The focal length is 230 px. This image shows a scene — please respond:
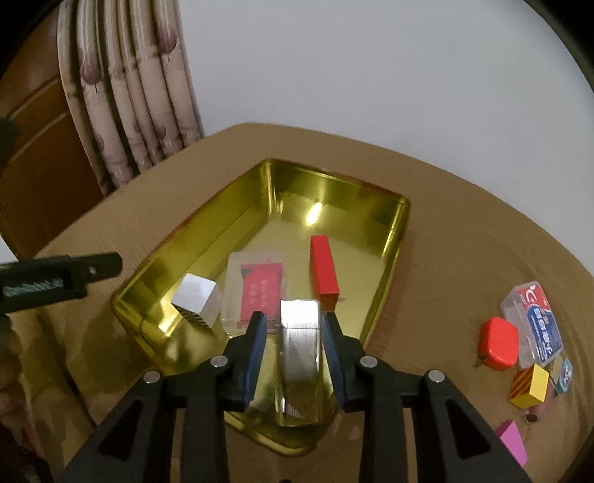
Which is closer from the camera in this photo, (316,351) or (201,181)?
(316,351)

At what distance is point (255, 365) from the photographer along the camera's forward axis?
0.079m

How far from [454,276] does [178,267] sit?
0.334m

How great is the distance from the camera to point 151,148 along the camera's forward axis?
665mm

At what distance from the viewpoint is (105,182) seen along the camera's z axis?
666 millimetres

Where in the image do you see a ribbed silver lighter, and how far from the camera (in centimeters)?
(300, 353), 11.1 centimeters

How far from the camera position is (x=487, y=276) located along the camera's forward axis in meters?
0.225

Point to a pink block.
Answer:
(514,440)

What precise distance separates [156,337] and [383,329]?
0.229 m

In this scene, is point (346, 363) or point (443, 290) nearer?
point (346, 363)

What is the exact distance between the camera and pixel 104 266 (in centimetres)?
12.7

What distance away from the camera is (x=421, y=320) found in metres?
0.204

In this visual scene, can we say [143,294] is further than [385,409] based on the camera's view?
Yes

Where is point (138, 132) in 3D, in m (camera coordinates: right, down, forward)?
(-0.587, -0.462, 0.616)

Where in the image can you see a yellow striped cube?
(529,383)

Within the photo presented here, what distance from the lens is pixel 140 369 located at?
0.594 ft

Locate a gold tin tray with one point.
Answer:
(208, 242)

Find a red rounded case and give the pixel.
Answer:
[499, 344]

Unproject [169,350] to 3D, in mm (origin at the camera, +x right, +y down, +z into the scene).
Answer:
(-120, 93, 182)

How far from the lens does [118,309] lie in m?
0.171

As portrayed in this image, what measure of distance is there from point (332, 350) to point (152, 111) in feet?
3.109

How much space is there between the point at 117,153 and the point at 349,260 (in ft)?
2.851

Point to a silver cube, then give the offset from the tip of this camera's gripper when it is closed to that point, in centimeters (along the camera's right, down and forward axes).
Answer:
(195,299), offset (-8.4, 0.2, 4.8)
